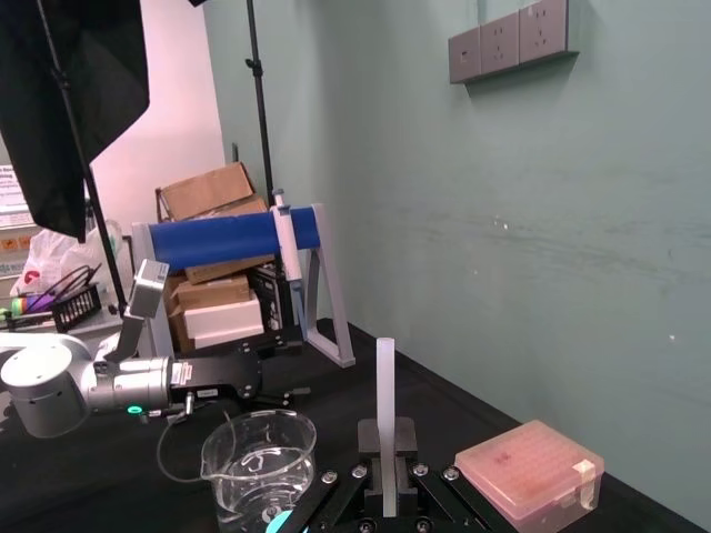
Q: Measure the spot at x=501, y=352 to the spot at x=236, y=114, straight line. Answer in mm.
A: about 1907 mm
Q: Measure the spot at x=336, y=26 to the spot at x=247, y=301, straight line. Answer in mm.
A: about 1125 mm
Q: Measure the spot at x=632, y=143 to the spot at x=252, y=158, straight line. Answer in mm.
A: about 1838 mm
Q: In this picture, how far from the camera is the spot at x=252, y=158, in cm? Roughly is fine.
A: about 218 cm
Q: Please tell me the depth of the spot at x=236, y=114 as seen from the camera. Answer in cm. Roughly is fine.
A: about 227 cm
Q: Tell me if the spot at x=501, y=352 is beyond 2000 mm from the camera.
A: nope
